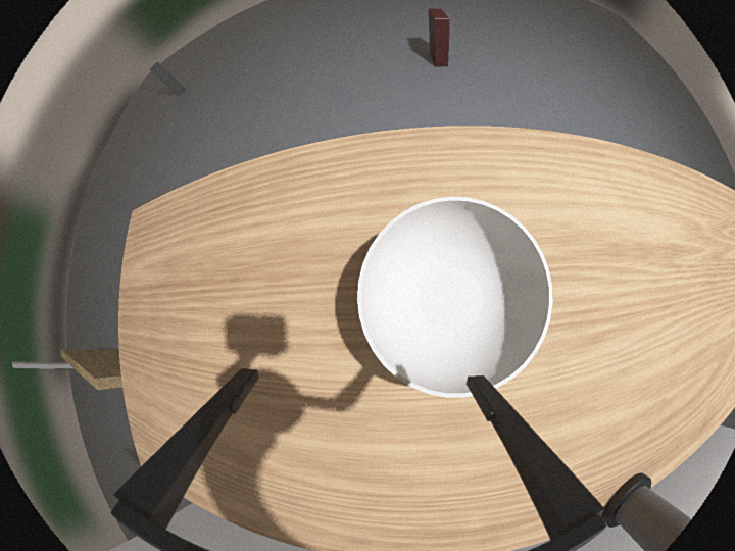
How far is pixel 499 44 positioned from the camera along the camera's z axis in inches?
41.06

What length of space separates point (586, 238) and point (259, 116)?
1.65 metres

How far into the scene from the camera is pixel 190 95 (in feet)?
5.11

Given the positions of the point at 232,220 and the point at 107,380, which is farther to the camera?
the point at 107,380

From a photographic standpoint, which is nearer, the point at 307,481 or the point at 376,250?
the point at 376,250

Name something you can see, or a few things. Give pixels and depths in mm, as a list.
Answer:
- bowl (454, 296): 212 mm

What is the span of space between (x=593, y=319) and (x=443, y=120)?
1.14 metres

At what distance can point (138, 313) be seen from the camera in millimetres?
295

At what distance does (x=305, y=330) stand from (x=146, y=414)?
0.37m

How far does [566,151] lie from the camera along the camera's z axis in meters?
0.21

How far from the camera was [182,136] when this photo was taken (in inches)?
55.50

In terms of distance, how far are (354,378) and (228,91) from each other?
2218 millimetres

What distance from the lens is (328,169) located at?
0.26m

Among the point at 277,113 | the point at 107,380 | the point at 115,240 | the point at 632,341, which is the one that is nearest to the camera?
the point at 632,341

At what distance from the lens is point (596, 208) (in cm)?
19.7

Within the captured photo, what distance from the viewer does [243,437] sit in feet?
0.75

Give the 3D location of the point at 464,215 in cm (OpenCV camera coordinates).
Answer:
(7.9, -4.8, 19.1)

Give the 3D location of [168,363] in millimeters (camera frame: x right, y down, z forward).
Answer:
(-282, 125, 265)
